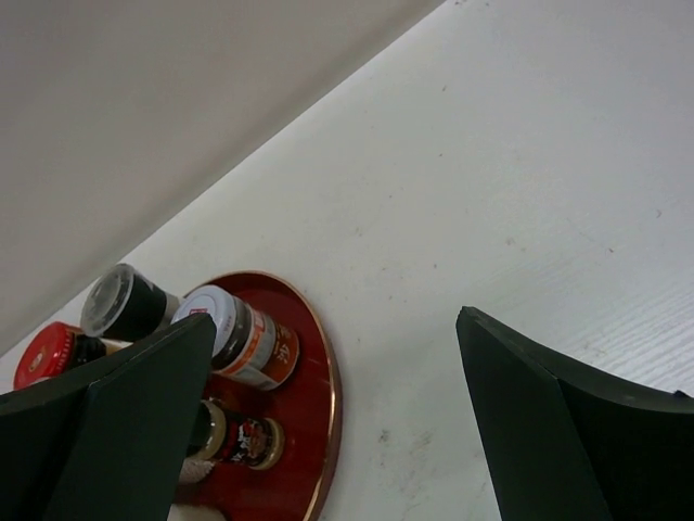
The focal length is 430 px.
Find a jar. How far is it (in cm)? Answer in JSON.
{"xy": [256, 350], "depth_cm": 33.2}
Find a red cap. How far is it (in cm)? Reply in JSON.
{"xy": [47, 357], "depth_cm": 33.8}
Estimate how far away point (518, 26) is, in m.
0.43
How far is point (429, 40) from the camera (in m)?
0.50
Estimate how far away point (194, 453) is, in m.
0.28
